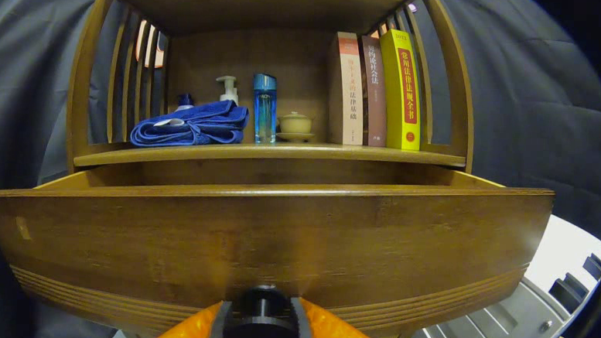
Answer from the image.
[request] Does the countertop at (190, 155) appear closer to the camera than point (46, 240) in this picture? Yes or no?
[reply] no
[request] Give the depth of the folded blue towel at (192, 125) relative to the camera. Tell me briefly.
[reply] Around 13.8 inches.
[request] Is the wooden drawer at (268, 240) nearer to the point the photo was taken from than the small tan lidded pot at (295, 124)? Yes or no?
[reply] yes
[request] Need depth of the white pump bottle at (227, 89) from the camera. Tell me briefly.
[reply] Roughly 22.3 inches from the viewpoint.
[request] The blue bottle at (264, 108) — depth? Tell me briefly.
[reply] 22.3 inches.
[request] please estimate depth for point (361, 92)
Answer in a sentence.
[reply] Its depth is about 18.4 inches.
